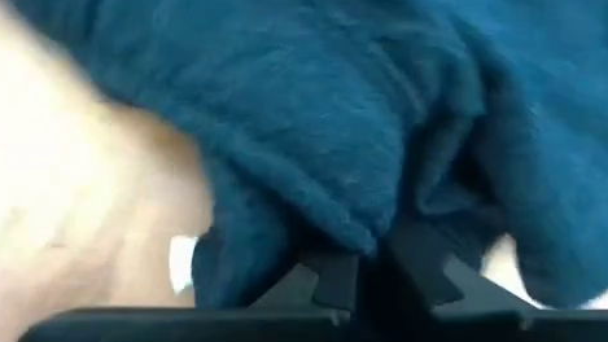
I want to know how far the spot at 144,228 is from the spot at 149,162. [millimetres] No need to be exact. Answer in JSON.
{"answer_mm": 18}
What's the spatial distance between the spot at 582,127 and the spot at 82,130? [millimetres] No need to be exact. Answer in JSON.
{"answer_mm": 140}
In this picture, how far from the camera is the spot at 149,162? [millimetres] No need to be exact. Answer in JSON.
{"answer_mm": 121}
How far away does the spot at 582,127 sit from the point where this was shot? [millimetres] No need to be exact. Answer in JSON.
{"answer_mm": 113}
